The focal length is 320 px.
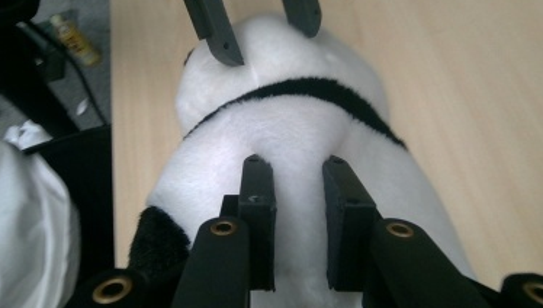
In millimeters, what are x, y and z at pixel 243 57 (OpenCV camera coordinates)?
(-15, -53, 171)

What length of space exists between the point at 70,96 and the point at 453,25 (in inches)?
49.13

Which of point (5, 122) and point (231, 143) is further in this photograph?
point (5, 122)

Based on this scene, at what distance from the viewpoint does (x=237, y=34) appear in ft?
0.591

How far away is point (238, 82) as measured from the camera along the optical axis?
0.169 m

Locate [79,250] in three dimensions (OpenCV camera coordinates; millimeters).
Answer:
(-215, 108, 344)

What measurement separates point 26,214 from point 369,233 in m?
0.372

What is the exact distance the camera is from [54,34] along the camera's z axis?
1.222 metres

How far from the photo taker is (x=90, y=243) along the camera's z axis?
1.187ft

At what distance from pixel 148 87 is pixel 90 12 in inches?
50.06

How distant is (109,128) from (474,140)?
1.554ft

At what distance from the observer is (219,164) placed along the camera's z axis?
4.26 inches

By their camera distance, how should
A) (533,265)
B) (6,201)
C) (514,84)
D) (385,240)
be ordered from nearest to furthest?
(385,240) → (533,265) → (514,84) → (6,201)

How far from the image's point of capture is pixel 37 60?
1177 millimetres

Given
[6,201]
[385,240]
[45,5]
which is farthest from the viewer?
[45,5]

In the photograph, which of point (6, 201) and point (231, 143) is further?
point (6, 201)

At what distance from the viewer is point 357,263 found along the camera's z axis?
0.076 m

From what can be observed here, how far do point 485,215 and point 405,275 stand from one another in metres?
0.235

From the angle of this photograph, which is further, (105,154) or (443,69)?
(105,154)

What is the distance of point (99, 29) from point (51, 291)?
1.230 meters

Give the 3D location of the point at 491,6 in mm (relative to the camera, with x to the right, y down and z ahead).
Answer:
(217, -146, 316)

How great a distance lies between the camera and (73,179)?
383mm

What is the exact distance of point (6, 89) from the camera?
430 millimetres
